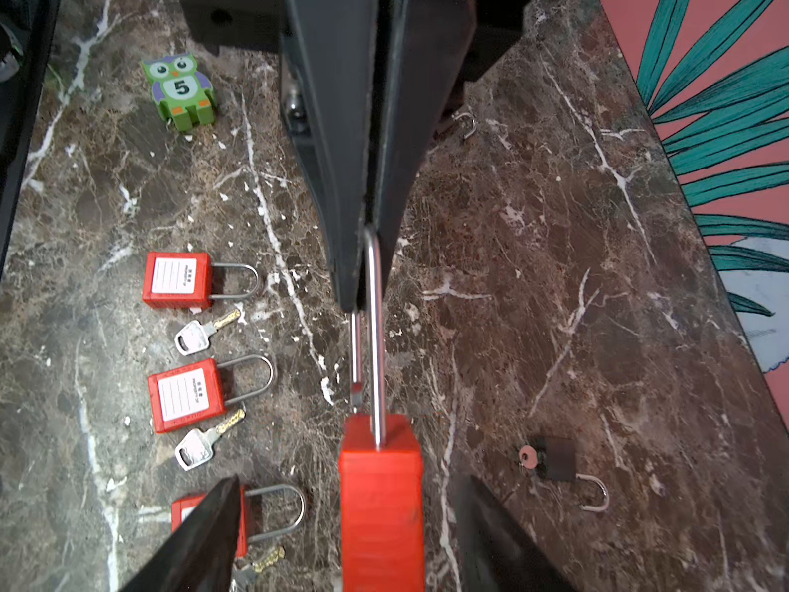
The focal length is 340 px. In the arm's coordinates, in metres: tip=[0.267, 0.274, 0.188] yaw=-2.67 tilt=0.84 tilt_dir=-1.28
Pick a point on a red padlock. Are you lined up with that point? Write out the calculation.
Red padlock: at (381, 491)
Spot straight below the gripper: (342, 494)
Gap right in the image ≈ 0.007 m
Gap up in the image ≈ 0.002 m
Image right, in the arm's axes = (cos(yaw), sin(yaw)) = (cos(-2.67), sin(-2.67)) = (-0.891, -0.454)
Image up, in the arm's axes = (-sin(yaw), cos(yaw)) = (0.454, -0.891)
Move = gap right × image right + gap up × image up = 0.007 × (-0.891, -0.454) + 0.002 × (0.454, -0.891) = (-0.005, -0.005) m
Target = tip + move = (0.267, 0.274) + (-0.005, -0.005) = (0.262, 0.269) m
Length of the move = √((-0.005)² + (-0.005)²) = 0.007 m
Lined up (within 0.02 m)? 0.007 < 0.02, so yes
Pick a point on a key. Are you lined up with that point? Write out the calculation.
Key: at (203, 331)
Spot straight below the gripper: (342, 494)
Gap right in the image ≈ -0.080 m
Gap up in the image ≈ 0.088 m
Image right, in the arm's axes = (cos(yaw), sin(yaw)) = (cos(-2.67), sin(-2.67)) = (-0.891, -0.454)
Image up, in the arm's axes = (-sin(yaw), cos(yaw)) = (0.454, -0.891)
Move = gap right × image right + gap up × image up = -0.080 × (-0.891, -0.454) + 0.088 × (0.454, -0.891) = (0.111, -0.042) m
Target = tip + move = (0.267, 0.274) + (0.111, -0.042) = (0.378, 0.232) m
Length of the move = √(0.111² + (-0.042)²) = 0.119 m
Lined up (within 0.02 m)? 0.119 ≥ 0.02, so no
